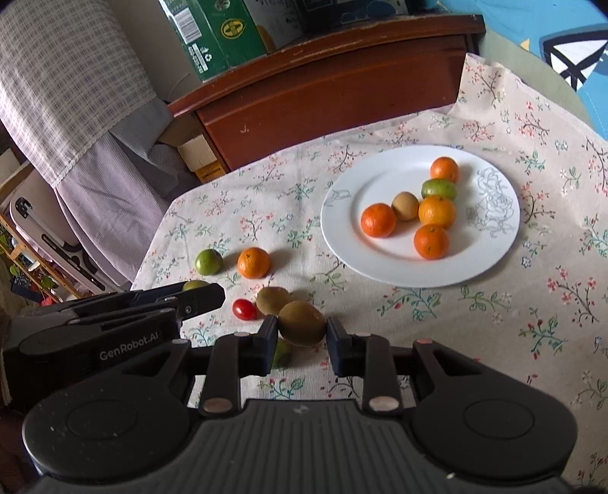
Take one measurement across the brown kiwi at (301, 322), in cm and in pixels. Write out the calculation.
Real size: about 2.4 cm
Endpoints: (301, 300), (303, 346)
Size in pixels = sqrt((303 - 301)^2 + (346 - 300)^2) = 46 px
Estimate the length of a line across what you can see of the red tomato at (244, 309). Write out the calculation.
Real size: about 2.4 cm
Endpoints: (231, 309), (257, 309)
Size in pixels = 257 - 231 = 26 px
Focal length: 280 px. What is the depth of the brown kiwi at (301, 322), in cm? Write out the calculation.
Depth = focal length * real size / size in pixels = 280 * 2.4 / 46 = 14.6 cm
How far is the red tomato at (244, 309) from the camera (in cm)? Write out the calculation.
Depth = focal length * real size / size in pixels = 280 * 2.4 / 26 = 25.8 cm
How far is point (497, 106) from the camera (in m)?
0.277
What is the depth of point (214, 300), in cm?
17.0
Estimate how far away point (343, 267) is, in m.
0.260
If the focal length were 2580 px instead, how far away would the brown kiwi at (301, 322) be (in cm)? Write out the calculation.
Depth = focal length * real size / size in pixels = 2580 * 2.4 / 46 = 134.6 cm
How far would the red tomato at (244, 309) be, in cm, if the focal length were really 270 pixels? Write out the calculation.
Depth = focal length * real size / size in pixels = 270 * 2.4 / 26 = 24.9 cm
